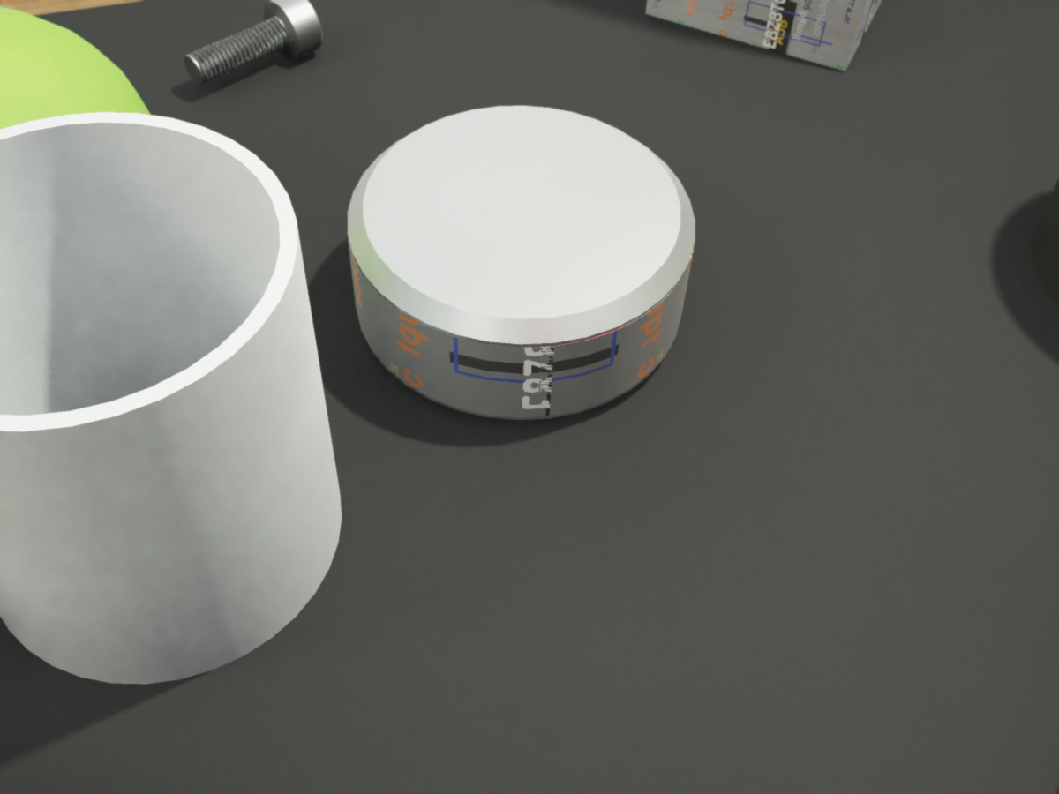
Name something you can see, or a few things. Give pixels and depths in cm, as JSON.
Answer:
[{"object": "bolt", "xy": [268, 37], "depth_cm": 37.0}]

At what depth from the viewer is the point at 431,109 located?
0.368 metres

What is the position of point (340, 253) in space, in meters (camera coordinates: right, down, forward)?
(-0.052, -0.039, 0.326)

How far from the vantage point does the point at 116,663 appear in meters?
0.237

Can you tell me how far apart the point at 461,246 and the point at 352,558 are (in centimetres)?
7.6

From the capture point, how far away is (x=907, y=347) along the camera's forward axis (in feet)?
1.017

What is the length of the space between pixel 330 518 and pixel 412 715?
0.045 meters

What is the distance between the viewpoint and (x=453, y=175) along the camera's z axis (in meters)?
0.295

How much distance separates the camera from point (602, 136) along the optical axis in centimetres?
30.6

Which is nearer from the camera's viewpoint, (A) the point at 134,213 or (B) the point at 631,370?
(A) the point at 134,213

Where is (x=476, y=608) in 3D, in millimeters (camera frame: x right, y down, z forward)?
(-12, 46, 257)

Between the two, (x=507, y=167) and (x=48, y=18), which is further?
(x=48, y=18)

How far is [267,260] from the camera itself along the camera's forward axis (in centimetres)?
23.6

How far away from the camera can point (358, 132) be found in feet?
1.179

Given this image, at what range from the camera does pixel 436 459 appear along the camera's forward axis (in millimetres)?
282

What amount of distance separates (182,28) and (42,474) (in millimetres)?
246

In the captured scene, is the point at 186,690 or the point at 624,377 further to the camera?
the point at 624,377

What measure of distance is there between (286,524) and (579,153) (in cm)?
12.6
